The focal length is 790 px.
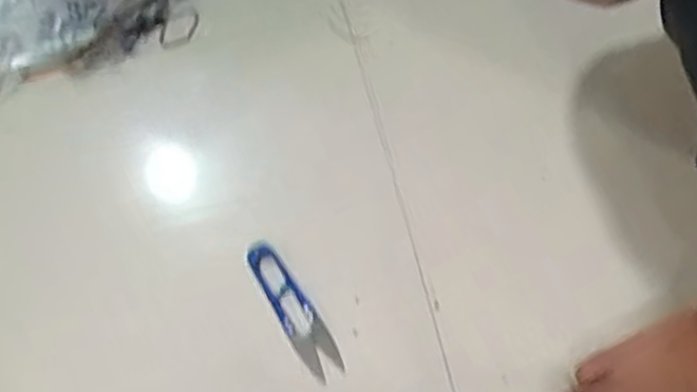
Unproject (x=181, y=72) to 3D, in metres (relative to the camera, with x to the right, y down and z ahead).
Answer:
(-0.156, -0.116, 0.742)

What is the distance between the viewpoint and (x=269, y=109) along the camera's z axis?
0.761 m

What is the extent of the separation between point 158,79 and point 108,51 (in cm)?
5.1

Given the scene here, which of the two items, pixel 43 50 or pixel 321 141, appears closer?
pixel 43 50

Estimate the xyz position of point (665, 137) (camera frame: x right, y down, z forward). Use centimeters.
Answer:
(25.9, -4.7, 62.8)

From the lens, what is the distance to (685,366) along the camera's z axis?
1.571 ft

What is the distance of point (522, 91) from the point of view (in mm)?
704

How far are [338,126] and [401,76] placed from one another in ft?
0.336

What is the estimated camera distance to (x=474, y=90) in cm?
70.4

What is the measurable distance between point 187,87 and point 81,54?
96 millimetres

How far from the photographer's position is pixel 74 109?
2.375 feet

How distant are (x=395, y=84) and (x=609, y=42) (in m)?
0.200

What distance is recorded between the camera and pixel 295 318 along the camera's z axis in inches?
22.41

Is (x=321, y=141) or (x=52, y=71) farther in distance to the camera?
(x=321, y=141)

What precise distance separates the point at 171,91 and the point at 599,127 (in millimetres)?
389

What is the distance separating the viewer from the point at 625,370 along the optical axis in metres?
0.497

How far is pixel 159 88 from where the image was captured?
74.0 cm

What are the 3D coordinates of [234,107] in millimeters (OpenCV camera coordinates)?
(-108, -85, 756)

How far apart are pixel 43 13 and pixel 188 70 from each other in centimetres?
13.7

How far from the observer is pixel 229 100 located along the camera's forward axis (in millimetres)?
754
